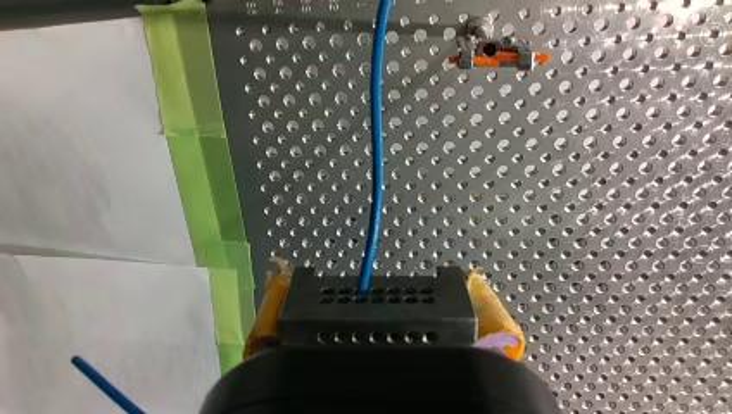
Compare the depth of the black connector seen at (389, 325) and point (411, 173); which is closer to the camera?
That would be the black connector seen at (389, 325).
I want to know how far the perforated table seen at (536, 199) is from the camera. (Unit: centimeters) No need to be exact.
Roughly 40cm from the viewpoint.
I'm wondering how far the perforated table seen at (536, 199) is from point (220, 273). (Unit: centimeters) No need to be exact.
The distance is about 28cm.
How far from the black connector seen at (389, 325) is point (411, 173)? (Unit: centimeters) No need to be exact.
Straight line: 30cm.
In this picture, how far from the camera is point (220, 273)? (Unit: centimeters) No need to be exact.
That's 46cm.
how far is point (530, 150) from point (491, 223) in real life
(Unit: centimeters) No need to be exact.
Best guess: 6cm.
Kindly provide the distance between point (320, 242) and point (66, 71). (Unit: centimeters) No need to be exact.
About 24cm.
